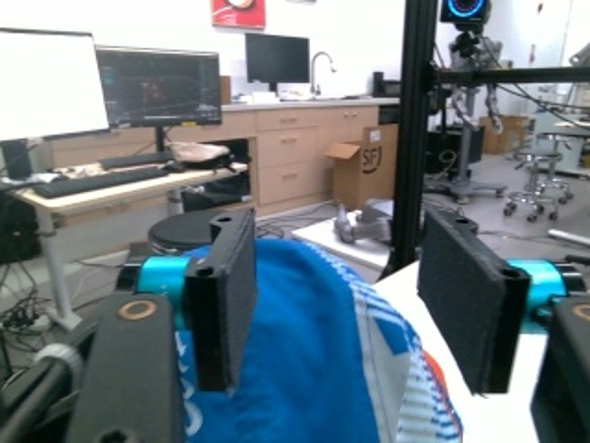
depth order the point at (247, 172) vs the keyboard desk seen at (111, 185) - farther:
point at (247, 172)
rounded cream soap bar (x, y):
Not visible.
